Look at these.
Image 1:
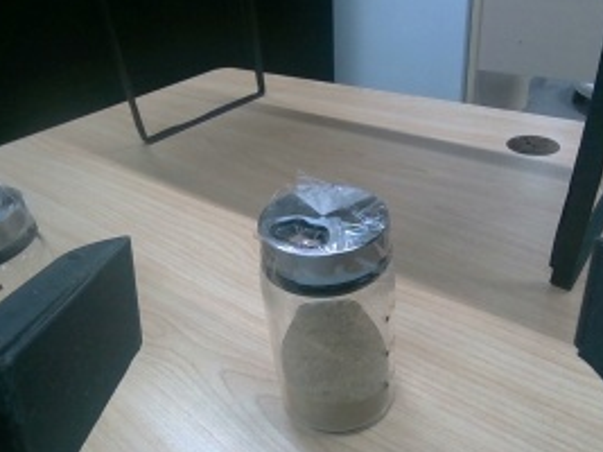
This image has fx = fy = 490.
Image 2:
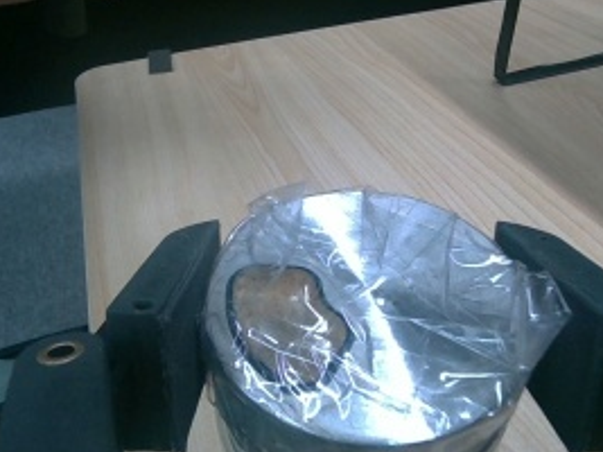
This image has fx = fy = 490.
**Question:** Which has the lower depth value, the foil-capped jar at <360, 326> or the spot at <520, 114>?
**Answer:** foil-capped jar at <360, 326>

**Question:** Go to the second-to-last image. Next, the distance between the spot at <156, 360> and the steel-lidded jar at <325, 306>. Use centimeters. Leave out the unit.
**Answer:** 16.0

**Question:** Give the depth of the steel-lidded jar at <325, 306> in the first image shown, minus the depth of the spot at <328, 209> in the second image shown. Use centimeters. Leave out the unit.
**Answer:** 12.1

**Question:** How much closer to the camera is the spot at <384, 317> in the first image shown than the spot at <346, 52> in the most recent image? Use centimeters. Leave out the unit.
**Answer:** 31.4

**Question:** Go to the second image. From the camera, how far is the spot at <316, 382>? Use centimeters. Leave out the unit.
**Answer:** 7.6

